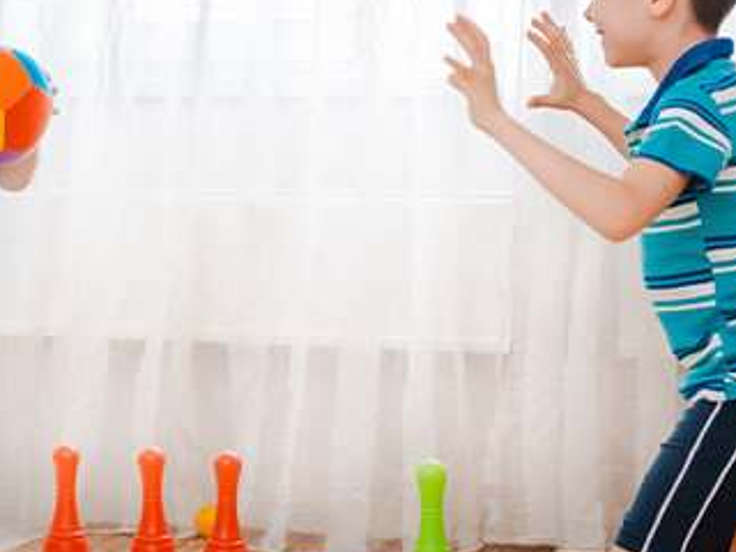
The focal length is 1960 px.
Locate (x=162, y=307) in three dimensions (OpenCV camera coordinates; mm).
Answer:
(-372, 57, 3536)

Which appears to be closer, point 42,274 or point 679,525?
point 679,525

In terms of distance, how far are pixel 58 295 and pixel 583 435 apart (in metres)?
0.99

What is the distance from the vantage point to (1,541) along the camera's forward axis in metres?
3.53

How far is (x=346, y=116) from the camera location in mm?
3464

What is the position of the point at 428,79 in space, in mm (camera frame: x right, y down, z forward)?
(106, -342, 3416)

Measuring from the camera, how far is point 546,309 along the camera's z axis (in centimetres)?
339

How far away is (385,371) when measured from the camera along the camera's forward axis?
3504 millimetres

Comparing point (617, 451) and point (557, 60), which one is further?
point (617, 451)

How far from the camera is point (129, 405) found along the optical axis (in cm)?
361

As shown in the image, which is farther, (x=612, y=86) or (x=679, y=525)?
(x=612, y=86)

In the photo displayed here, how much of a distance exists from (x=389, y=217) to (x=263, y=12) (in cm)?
43

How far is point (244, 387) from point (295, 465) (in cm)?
17

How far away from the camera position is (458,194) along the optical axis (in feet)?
11.2

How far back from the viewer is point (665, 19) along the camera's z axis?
2.22m

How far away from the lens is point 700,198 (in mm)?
2174

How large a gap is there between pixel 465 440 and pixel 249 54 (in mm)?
781

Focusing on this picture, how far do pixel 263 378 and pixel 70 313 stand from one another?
384 mm

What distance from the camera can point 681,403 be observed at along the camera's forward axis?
3358 millimetres

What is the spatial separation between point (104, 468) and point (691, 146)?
1.77 m

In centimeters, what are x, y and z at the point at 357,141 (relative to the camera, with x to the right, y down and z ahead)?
(-2, -24, 346)
